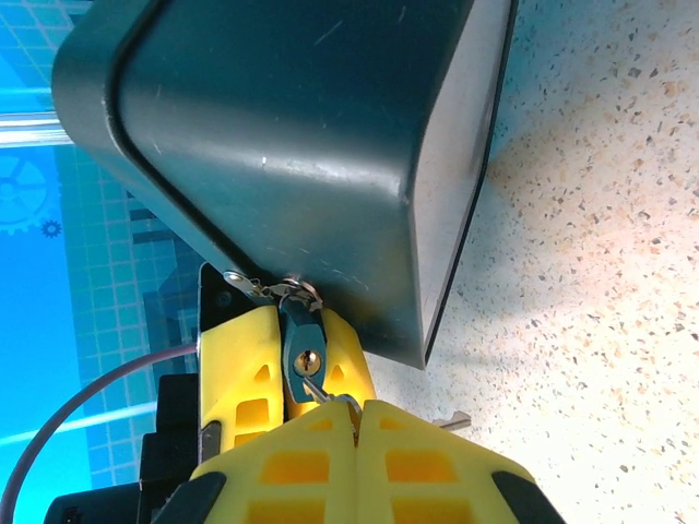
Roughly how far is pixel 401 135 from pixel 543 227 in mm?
164

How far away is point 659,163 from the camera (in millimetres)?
150

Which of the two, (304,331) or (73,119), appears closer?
(73,119)

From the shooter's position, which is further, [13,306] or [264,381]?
[13,306]

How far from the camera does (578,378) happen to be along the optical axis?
0.201 m

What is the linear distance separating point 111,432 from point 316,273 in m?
0.731

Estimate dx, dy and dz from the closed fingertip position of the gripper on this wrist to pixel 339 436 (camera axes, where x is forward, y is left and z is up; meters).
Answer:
(-0.019, 0.003, 0.005)

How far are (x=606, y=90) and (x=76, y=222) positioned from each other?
2.641ft

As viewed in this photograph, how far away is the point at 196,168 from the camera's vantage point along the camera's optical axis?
89 millimetres

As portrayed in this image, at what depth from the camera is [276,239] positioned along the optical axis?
0.108m

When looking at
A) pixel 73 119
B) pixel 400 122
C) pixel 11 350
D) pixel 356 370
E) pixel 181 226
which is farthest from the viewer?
pixel 11 350

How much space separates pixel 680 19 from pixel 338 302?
0.144 metres

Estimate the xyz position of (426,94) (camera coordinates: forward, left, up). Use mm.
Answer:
(69, -12, 28)

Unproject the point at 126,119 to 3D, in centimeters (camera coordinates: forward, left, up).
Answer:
(8.7, 4.6, 3.0)

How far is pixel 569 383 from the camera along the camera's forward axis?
8.15 inches

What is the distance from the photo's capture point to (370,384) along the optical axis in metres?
0.146

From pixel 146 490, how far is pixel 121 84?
15.3 centimetres

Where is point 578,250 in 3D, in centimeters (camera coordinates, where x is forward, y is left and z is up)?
(19.0, -10.2, 0.7)

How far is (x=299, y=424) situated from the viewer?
0.079 metres

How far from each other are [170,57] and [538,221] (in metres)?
0.183

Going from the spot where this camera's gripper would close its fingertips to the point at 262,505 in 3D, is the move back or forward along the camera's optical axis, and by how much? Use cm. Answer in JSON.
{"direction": "back", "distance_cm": 3.5}

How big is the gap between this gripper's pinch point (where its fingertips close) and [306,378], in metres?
0.040

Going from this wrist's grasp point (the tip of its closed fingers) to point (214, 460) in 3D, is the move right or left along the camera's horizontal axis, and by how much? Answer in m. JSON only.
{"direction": "left", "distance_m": 0.023}

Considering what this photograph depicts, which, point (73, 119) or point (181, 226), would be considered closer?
point (73, 119)

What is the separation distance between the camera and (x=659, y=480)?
168mm

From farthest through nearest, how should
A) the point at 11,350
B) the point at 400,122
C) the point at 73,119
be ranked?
1. the point at 11,350
2. the point at 73,119
3. the point at 400,122

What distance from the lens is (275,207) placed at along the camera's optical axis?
0.302ft
